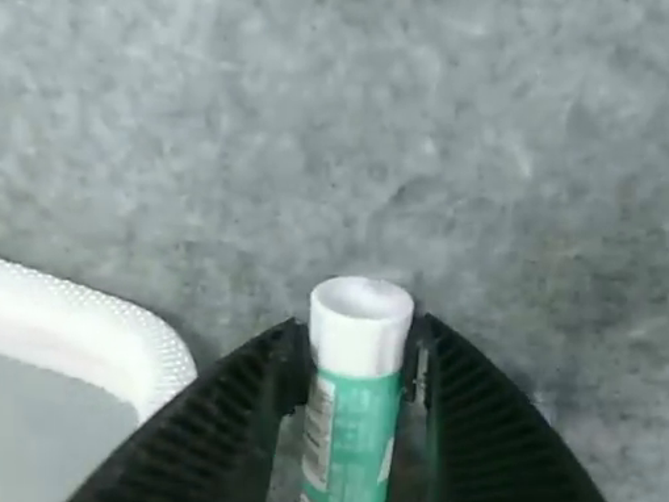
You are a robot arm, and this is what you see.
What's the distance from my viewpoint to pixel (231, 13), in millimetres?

99 mm

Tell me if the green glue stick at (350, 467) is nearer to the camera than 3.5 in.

no

